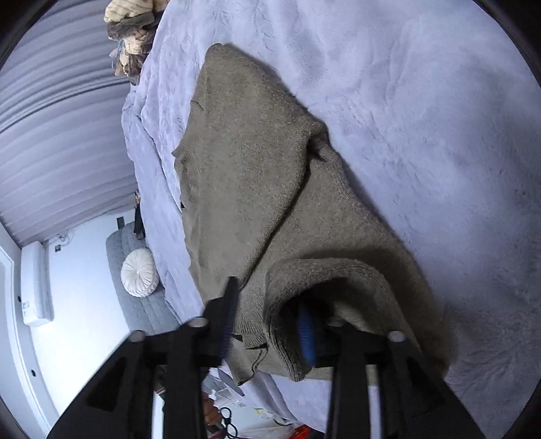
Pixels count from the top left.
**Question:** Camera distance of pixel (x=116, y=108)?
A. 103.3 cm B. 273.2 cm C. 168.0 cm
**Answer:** A

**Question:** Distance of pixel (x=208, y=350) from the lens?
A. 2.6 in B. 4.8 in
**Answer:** A

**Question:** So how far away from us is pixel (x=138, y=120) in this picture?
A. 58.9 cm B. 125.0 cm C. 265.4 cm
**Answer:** A

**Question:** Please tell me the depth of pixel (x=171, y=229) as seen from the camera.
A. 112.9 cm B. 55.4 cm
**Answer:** B

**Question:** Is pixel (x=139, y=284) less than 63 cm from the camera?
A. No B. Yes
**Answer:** A

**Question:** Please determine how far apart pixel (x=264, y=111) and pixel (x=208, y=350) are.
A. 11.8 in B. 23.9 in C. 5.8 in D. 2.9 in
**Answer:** C

